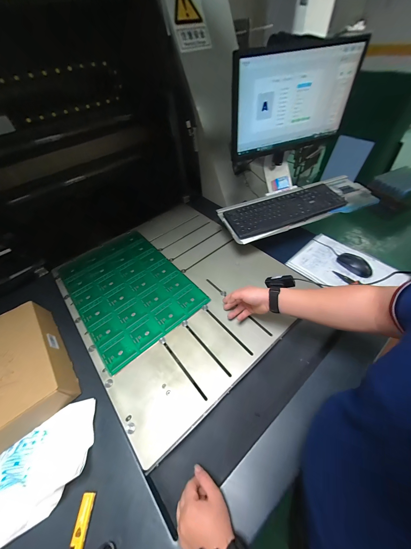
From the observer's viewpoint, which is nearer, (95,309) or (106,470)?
(106,470)

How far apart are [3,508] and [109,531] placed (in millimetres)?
205

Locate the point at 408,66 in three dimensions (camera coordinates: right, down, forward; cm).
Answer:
(131.1, -134.8, 136.9)

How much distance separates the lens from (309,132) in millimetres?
721

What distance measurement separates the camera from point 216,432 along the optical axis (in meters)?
0.458

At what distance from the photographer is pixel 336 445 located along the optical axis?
28.2 cm

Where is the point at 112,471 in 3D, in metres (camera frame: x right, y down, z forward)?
(-0.190, 0.404, 0.434)

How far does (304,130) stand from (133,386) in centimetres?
93.3

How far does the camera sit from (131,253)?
0.851 m

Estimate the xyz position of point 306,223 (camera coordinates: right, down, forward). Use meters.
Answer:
(0.357, -0.182, 0.748)

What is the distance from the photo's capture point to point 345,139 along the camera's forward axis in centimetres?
172.3

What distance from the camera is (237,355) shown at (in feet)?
1.804

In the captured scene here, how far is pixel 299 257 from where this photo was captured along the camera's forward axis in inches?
29.42

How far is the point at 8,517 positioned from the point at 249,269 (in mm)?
782

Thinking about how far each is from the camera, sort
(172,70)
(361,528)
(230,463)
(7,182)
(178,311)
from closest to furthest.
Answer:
(361,528)
(230,463)
(178,311)
(172,70)
(7,182)

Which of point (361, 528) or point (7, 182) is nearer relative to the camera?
point (361, 528)

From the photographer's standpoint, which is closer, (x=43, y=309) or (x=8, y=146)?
(x=43, y=309)

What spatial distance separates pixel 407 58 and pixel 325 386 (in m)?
2.000

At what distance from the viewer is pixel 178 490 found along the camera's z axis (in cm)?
40.7

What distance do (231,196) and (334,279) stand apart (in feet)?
2.079

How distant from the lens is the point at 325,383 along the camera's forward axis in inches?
19.45

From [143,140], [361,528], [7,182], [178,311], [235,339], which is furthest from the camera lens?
[143,140]

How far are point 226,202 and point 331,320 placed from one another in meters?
0.833
